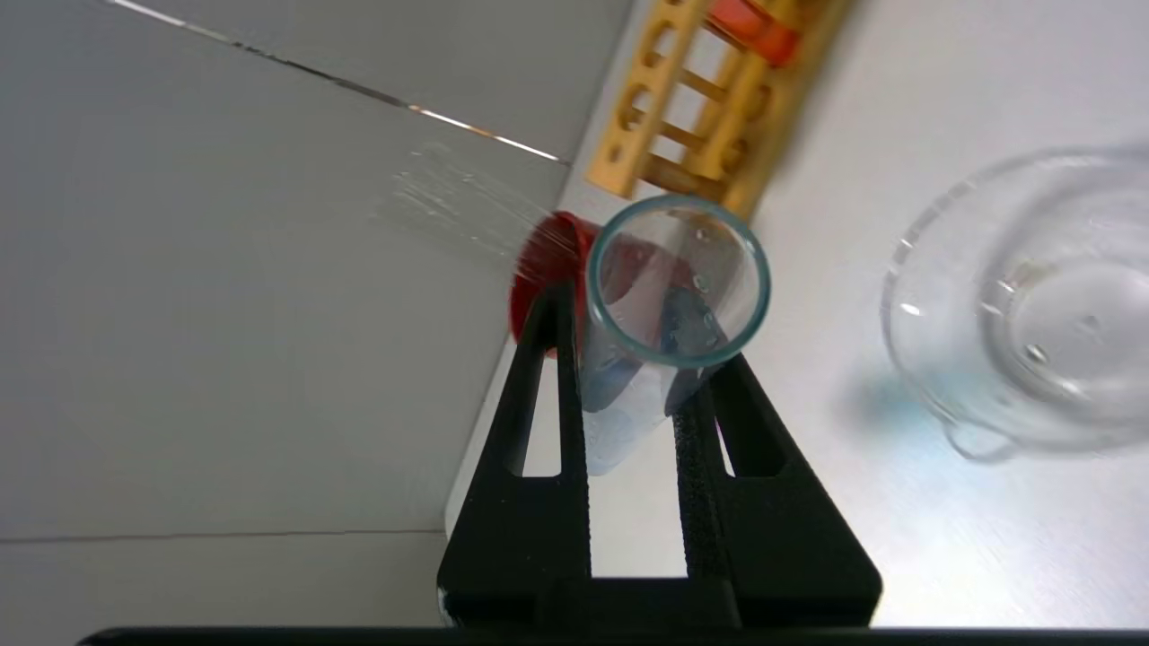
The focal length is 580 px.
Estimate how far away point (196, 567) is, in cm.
52.9
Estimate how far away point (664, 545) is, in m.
0.33
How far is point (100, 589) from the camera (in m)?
0.50
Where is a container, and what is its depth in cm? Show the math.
Position in the image: (1032, 306)
Edges: (1014, 157), (1014, 451)
Span in pixels = 451 - 157 = 294 px
Actual span ≈ 10.7 cm
Distance = focal length * actual span / span in pixels = 580 * 10.7 / 294 = 21.1 cm
